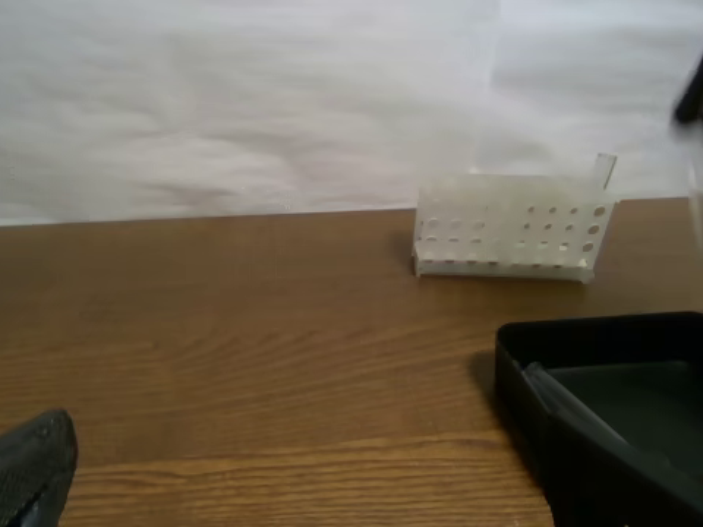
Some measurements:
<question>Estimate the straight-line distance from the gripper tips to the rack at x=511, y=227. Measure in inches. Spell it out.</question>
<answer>seventeen inches</answer>
